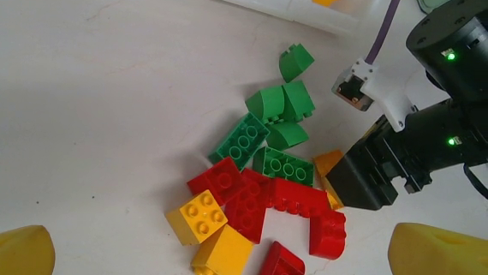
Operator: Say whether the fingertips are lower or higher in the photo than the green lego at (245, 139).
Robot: Lower.
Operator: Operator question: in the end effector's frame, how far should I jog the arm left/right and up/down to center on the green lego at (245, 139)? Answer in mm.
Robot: Right 27 millimetres / down 92 millimetres.
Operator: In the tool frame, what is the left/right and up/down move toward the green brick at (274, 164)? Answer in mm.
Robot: Right 58 millimetres / down 121 millimetres.
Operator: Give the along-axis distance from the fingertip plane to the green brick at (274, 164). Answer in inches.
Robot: About 8.7 inches.
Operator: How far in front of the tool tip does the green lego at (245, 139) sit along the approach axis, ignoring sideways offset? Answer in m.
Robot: About 0.222 metres.
